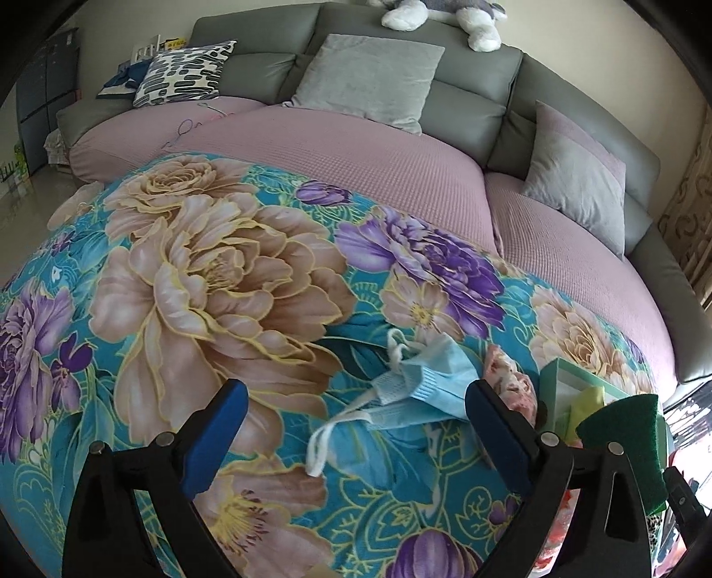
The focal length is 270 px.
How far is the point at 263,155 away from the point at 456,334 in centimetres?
40.5

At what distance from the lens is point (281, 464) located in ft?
0.481

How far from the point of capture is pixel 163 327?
0.596 feet

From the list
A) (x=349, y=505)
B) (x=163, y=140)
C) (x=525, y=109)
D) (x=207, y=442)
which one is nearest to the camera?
(x=207, y=442)

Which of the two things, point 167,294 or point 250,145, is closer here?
point 167,294

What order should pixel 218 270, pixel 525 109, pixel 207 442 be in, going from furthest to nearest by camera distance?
pixel 525 109 > pixel 218 270 > pixel 207 442

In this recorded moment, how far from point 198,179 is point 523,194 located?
713 millimetres

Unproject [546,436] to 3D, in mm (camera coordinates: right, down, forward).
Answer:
(62, 42, 65)

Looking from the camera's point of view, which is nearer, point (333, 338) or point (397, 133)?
point (333, 338)

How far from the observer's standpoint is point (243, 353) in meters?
0.185

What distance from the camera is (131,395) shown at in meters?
0.144

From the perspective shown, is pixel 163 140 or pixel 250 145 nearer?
pixel 250 145

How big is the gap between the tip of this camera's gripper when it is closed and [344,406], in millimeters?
58

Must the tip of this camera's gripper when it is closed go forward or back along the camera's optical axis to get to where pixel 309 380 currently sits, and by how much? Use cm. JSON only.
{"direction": "forward", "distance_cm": 5.3}

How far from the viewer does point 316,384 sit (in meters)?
0.183

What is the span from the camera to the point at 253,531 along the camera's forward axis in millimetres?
115

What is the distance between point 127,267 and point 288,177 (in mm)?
249

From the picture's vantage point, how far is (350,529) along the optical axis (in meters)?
0.128

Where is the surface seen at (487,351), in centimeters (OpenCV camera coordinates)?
(11.6, 4.0, 21.8)

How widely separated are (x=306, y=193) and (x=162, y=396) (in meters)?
0.279

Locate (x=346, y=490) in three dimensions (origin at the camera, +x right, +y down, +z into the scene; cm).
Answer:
(-0.5, 11.6, 14.4)

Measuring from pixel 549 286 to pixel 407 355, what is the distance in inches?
11.36

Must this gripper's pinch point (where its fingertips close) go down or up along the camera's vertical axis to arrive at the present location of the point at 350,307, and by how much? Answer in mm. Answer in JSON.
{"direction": "up", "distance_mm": 34}

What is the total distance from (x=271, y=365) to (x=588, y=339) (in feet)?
1.288

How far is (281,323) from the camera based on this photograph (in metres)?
0.207

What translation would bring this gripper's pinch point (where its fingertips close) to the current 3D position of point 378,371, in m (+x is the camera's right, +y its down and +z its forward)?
(0.018, 0.014, 0.069)

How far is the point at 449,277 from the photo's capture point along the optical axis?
27.9 centimetres
